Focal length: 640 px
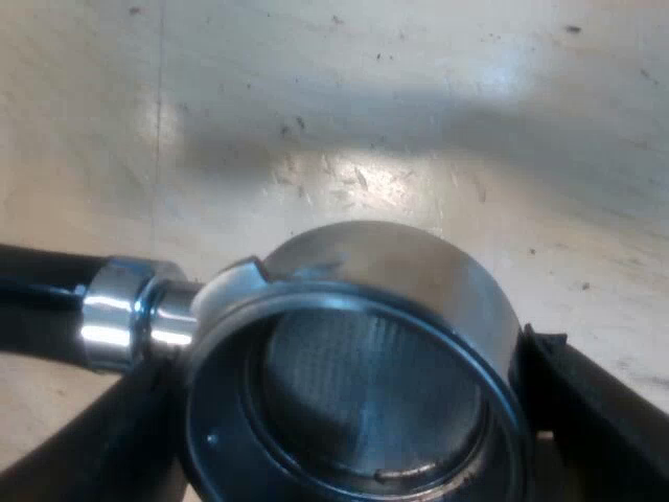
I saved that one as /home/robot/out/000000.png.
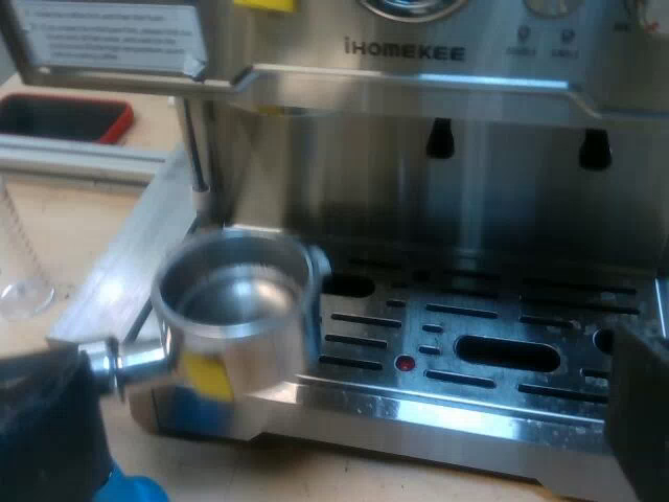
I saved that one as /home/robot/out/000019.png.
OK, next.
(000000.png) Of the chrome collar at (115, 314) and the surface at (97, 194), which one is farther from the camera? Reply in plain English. I think the surface at (97, 194).
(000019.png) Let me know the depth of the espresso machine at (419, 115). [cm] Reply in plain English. Estimated at 22.8 centimetres.
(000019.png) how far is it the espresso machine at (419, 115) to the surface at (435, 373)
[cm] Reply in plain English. About 16.6 centimetres apart.
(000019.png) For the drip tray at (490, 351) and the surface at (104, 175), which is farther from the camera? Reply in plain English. It's the surface at (104, 175).
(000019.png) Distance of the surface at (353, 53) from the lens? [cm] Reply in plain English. Close to 21.7 centimetres.
